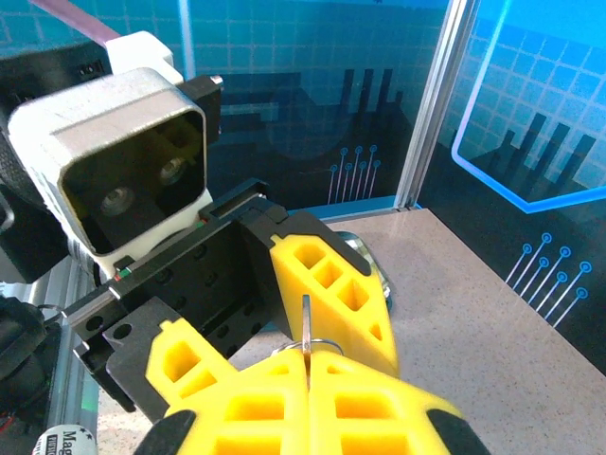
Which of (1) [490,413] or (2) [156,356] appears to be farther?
(1) [490,413]

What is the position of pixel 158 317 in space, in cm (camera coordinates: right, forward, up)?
(-4.9, 12.4, -2.9)

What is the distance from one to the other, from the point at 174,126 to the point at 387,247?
689mm

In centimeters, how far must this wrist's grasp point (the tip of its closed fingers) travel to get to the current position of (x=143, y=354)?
5.5

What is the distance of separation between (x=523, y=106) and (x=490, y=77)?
9.4 centimetres

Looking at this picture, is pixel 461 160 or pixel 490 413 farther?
pixel 461 160

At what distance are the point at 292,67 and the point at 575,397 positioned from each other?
0.681m

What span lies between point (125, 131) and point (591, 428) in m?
0.652

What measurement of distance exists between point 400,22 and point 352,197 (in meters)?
0.380

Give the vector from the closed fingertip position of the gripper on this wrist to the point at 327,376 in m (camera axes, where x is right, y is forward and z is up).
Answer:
(0.003, -0.018, 0.005)

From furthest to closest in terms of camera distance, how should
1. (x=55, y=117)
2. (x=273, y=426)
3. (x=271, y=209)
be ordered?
(x=271, y=209)
(x=55, y=117)
(x=273, y=426)

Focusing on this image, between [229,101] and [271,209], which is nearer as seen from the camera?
[271,209]

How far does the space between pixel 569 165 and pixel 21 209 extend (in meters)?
0.683

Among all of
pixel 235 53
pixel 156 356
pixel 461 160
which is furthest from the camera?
pixel 461 160

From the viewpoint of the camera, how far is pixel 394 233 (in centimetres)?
79.8

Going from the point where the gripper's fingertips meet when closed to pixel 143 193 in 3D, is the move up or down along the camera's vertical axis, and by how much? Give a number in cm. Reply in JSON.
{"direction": "up", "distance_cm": 4.6}

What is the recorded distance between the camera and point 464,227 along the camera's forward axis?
2.596 ft

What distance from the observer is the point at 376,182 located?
898 mm

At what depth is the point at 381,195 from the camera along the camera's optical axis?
3.052 ft

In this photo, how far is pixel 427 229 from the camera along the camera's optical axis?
82.2 cm

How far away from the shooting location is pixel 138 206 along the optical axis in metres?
0.116

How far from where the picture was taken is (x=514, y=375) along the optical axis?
0.545m

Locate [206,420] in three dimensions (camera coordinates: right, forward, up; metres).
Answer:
(-0.016, 0.061, -0.031)

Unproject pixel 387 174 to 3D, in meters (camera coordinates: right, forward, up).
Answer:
(0.201, 0.896, 0.136)

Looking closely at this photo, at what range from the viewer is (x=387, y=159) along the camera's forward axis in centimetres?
86.6

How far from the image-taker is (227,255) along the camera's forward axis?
156 millimetres

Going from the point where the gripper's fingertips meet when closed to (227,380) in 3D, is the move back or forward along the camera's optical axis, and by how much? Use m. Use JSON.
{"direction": "back", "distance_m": 0.019}
